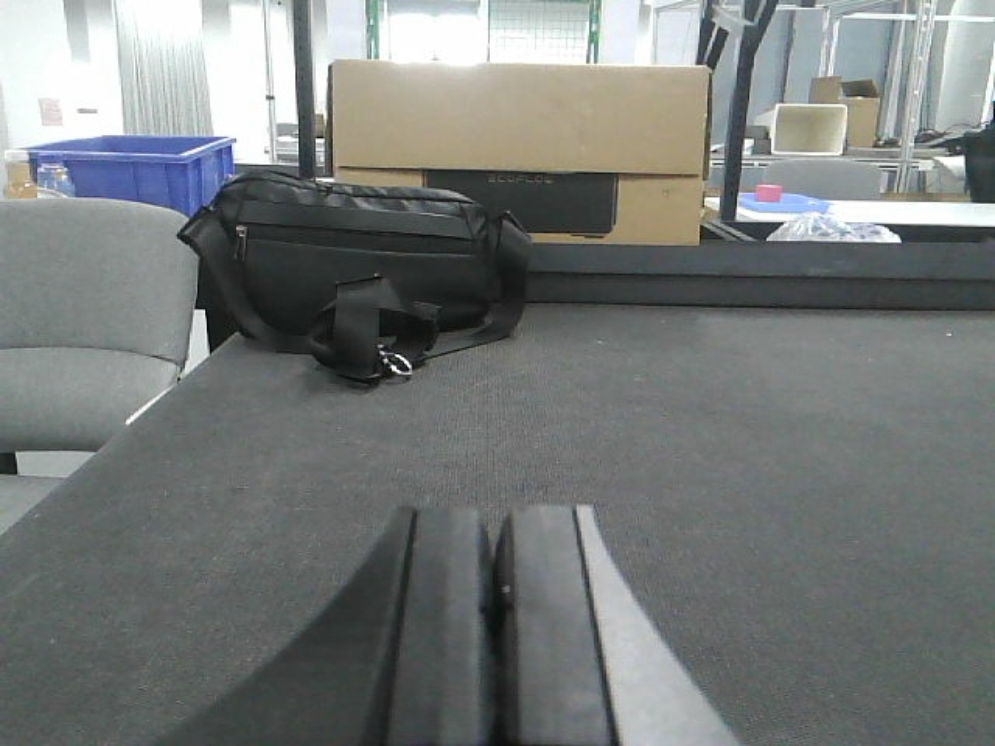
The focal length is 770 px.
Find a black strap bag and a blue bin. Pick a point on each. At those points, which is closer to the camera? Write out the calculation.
Black strap bag: at (305, 255), depth ≈ 77.7 cm
Blue bin: at (171, 171), depth ≈ 143.3 cm
Depths: 77.7 < 143.3
Closer: black strap bag
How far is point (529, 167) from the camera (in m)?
0.919
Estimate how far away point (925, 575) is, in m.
0.405
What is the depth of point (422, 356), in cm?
71.3
